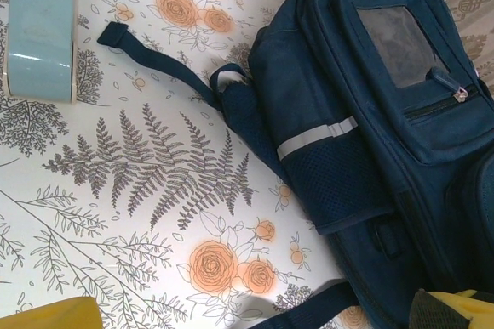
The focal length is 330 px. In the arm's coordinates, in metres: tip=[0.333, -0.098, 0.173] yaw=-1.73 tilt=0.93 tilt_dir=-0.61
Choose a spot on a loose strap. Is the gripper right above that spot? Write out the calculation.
Loose strap: at (287, 328)
Spot straight below the gripper: (139, 311)
Offset right in the image ≈ 0.108 m
Offset up in the image ≈ -0.014 m
Image right, in the arm's axes = (cos(yaw), sin(yaw)) = (cos(-1.73), sin(-1.73)) = (-0.159, -0.987)
Image up, in the arm's axes = (-sin(yaw), cos(yaw)) = (0.987, -0.159)
Move = offset right · image right + offset up · image up = 0.108 · (-0.159, -0.987) + (-0.014) · (0.987, -0.159) = (-0.031, -0.104) m
Goal = tip + move = (0.333, -0.098) + (-0.031, -0.104) = (0.302, -0.202) m
Distance to move = √((-0.031)² + (-0.104)²) = 0.109 m
Lined up (within 0.02 m)? 0.109 ≥ 0.02, so no
